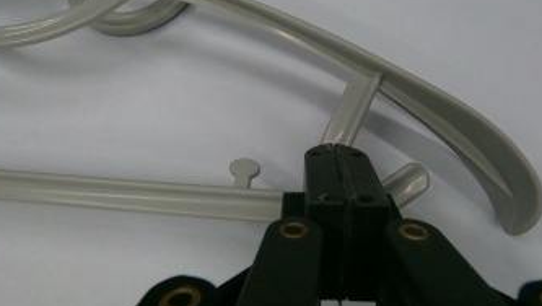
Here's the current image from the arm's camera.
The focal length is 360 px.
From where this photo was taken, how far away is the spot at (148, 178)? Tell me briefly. 14.6cm or so.
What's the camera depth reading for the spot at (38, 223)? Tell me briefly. 14.4cm.
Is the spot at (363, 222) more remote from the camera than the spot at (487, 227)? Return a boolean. False
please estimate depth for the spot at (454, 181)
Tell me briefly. 12.1cm or so.
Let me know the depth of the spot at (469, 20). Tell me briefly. Maybe 15.6cm.
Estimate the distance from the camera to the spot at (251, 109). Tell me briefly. 15.2cm, roughly.
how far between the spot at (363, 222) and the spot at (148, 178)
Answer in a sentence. My estimate is 9.9cm.
